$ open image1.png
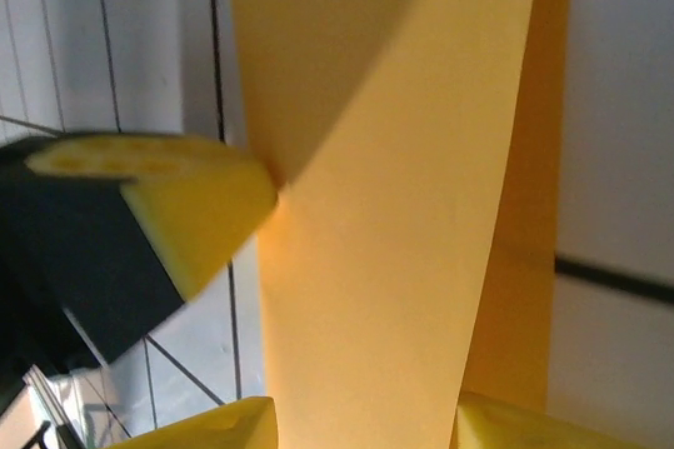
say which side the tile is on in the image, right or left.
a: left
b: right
a
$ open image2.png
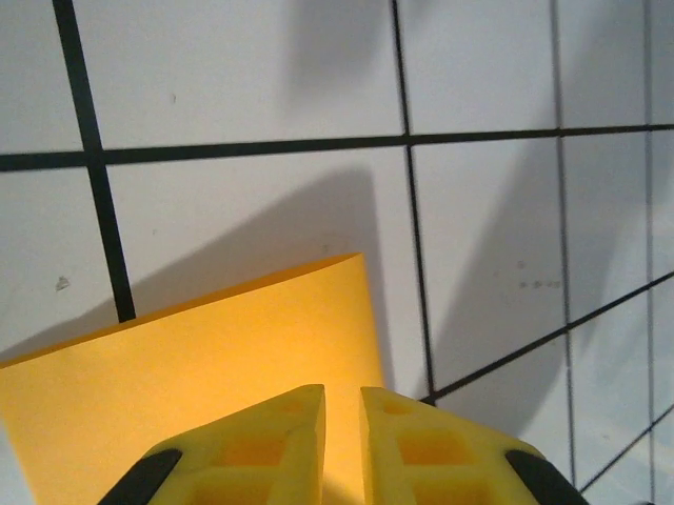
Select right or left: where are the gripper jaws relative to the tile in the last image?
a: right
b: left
b
